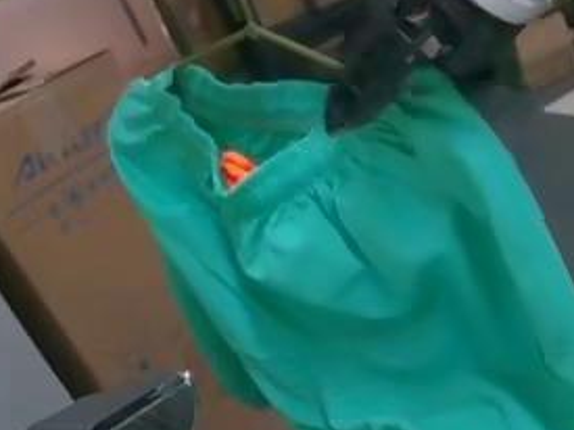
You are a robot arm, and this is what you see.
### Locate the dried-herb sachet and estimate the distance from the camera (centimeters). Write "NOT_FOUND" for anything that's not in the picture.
NOT_FOUND

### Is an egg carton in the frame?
nope

### Locate the teal shorts and estimate the distance from the camera (centimeters). Write "NOT_FOUND" for anything that's not in the picture.
(389, 297), 44.6 cm

